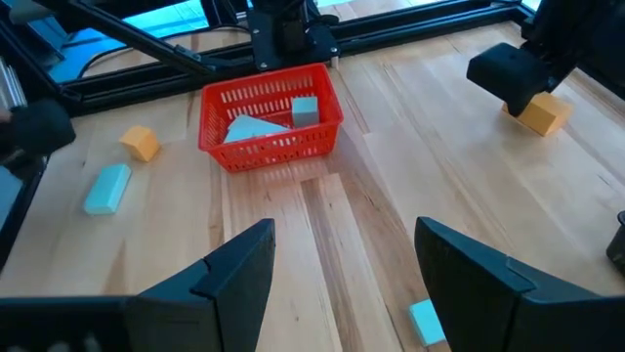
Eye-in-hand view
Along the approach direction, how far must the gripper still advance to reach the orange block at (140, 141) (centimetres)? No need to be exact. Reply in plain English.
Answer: The forward distance from the fingertips along the gripper's pointing direction to the orange block at (140, 141) is 28 centimetres.
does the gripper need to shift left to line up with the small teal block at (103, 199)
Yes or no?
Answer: yes
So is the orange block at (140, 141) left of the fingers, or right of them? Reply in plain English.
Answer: Horizontally, the orange block at (140, 141) is offset from the gripper to the left.
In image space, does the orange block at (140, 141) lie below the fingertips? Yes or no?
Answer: No.
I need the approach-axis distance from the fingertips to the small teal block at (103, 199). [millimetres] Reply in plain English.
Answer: To be level with the small teal block at (103, 199), the gripper must still advance 220 millimetres.
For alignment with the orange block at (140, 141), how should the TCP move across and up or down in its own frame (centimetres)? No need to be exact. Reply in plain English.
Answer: The alignment correction needed for the orange block at (140, 141) in gripper coordinates is 23 centimetres left and 4 centimetres down.
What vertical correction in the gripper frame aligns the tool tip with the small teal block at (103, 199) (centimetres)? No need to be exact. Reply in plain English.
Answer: The TCP, moving up or down in the gripper's frame to center on the small teal block at (103, 199), needs to go 9 centimetres down.
